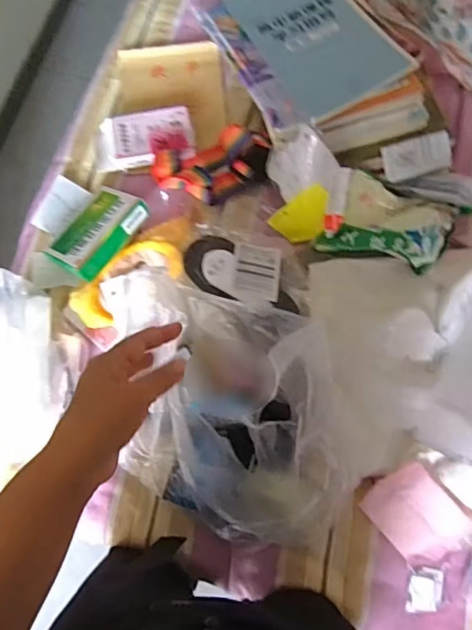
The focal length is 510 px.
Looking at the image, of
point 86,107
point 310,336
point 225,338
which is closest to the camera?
point 310,336

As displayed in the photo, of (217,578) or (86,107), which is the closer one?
(217,578)

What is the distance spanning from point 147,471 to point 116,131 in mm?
553

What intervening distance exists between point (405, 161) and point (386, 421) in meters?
0.377

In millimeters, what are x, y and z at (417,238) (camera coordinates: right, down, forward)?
(260, -111, 731)

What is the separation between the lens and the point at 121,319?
0.783 meters

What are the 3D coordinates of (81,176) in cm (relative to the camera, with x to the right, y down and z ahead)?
(-27.3, -24.4, 87.1)

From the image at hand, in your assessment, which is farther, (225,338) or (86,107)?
(86,107)

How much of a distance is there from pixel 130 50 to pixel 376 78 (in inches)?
18.78

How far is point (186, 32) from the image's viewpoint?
3.109ft

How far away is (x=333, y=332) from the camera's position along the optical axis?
72.6 centimetres

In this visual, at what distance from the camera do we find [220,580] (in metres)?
0.741

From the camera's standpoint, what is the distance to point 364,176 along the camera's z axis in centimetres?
74.8

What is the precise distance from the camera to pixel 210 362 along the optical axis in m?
0.785

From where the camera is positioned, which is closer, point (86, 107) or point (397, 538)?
point (397, 538)

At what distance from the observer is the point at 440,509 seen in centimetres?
69.8

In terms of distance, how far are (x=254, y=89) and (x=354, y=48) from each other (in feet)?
0.535

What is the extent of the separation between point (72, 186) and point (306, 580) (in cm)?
69.4

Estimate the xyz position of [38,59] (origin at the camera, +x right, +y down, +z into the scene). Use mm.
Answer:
(-638, -824, 1562)

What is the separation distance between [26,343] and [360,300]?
0.507 meters

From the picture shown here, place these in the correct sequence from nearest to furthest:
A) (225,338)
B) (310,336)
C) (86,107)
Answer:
(310,336)
(225,338)
(86,107)

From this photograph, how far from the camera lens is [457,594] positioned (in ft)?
2.314

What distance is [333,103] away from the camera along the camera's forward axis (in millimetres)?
709
